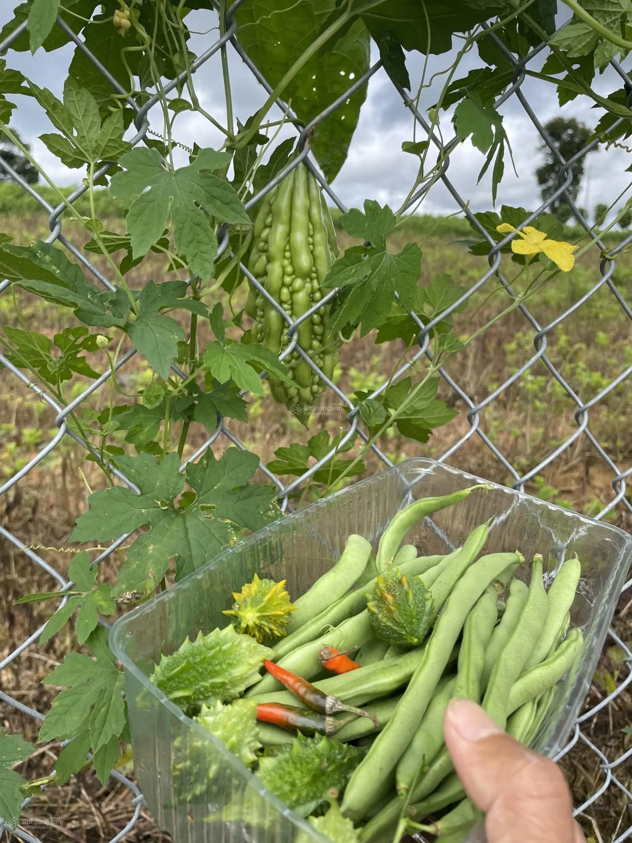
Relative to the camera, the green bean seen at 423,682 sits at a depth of 0.371 m.
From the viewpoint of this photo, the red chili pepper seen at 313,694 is 0.362 m away.
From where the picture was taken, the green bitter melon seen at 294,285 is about 0.463 m away.
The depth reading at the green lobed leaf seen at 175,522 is 0.426 m.
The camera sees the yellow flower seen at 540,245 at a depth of 0.467 m.
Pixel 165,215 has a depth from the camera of 0.379 m.
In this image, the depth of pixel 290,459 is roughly 0.534 m.
